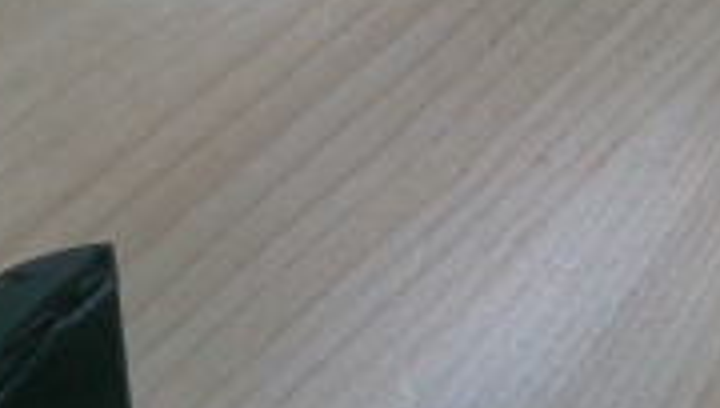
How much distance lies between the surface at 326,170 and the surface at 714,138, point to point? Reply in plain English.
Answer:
From the surface at 326,170 to the surface at 714,138 it is 79 millimetres.
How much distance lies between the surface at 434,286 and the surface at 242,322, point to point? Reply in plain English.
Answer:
From the surface at 434,286 to the surface at 242,322 it is 36 millimetres.
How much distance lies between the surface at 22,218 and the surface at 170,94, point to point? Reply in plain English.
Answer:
From the surface at 22,218 to the surface at 170,94 it is 41 millimetres.
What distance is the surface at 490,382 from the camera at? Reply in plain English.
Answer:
The distance from the camera to the surface at 490,382 is 151 millimetres.
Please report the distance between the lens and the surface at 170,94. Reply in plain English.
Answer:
Measured from the camera, the surface at 170,94 is 194 millimetres away.
